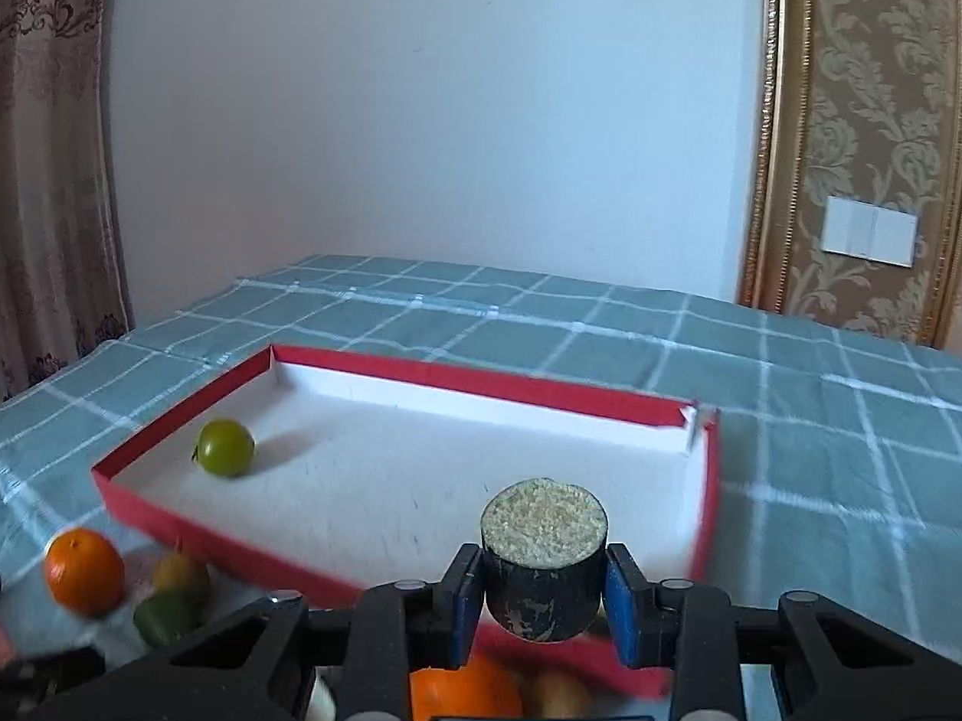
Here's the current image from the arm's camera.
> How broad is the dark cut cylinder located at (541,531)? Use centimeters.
3
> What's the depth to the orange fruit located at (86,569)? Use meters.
0.20
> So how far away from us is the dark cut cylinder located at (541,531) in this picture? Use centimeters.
12
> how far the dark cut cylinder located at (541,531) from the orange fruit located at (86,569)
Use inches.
9
